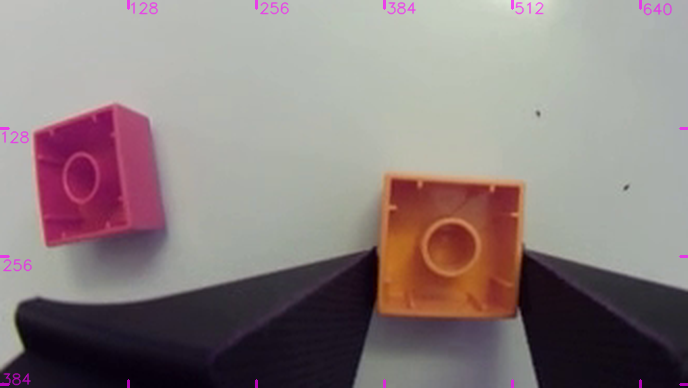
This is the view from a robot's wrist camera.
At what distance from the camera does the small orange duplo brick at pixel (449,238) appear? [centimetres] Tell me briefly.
Roughly 9.4 cm from the viewpoint.
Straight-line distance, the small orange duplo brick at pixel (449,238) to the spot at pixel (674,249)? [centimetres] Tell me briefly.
About 8.0 cm, straight-line.
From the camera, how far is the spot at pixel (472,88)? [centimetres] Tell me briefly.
Depth: 12.4 cm.
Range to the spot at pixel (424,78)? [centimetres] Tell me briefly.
Close to 12.5 cm.
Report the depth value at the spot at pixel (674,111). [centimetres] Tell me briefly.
11.8 cm or so.
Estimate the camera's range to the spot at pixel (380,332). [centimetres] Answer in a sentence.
It's about 12.5 cm away.
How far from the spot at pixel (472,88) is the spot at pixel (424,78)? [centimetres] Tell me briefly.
Close to 1.4 cm.
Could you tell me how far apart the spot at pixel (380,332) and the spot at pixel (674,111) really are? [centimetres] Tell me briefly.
Close to 11.0 cm.
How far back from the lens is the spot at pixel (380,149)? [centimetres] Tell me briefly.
About 12.6 cm.
